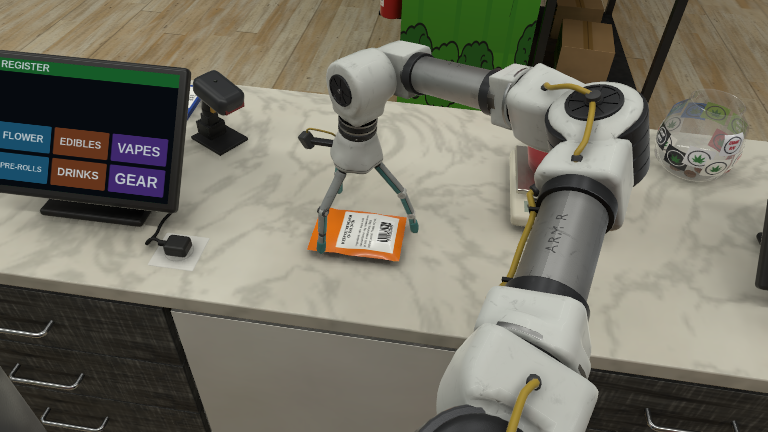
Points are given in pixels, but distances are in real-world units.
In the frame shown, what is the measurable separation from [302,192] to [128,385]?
534mm

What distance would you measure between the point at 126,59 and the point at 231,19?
0.816 m

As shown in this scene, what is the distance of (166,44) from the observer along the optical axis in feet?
12.448

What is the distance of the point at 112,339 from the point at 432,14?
2045 millimetres

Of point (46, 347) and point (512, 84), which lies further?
point (46, 347)

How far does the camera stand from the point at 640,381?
0.932 meters

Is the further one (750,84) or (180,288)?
(750,84)

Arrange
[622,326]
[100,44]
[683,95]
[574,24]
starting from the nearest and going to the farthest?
[622,326], [574,24], [683,95], [100,44]

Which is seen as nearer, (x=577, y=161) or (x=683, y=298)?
(x=577, y=161)

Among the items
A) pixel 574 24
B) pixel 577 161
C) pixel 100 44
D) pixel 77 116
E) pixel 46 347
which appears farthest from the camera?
pixel 100 44

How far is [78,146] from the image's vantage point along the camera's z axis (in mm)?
1028

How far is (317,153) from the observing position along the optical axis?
1265 millimetres

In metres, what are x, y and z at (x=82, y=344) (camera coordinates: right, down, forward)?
(-0.575, 0.245, 1.112)

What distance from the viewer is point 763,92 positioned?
358.2cm

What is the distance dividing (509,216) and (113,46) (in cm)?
346.0

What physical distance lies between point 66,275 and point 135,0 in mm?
3915

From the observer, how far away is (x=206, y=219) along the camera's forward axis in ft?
3.615

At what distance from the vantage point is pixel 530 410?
1.310 feet

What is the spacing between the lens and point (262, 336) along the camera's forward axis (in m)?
1.004

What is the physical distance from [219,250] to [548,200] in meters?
0.674

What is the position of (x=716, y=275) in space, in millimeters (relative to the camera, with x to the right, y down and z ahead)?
(591, 106, 1037)

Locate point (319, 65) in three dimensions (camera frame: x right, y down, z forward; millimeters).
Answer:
(-404, -943, 3654)

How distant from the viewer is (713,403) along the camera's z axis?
3.091ft
